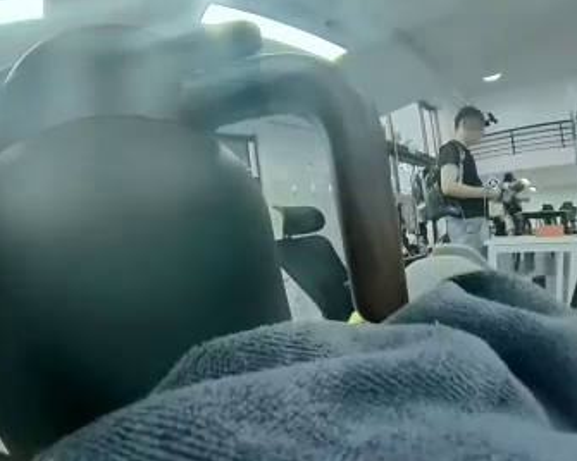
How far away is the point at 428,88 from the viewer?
2.99 metres

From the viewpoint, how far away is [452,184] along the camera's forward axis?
157.1 cm

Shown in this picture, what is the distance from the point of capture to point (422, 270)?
577 millimetres

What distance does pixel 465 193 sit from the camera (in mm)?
1531

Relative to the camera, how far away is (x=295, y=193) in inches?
134.92

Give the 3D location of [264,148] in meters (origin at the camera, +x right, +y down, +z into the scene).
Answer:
(-0.354, -1.139, 3.850)

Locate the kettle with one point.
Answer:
(95, 277)

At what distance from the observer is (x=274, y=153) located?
3.90m

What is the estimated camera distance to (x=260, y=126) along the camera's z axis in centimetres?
386.5

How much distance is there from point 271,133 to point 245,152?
0.46 m

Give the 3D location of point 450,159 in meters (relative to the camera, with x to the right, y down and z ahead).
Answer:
(1.063, -0.558, 1.608)

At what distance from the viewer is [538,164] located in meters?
5.50
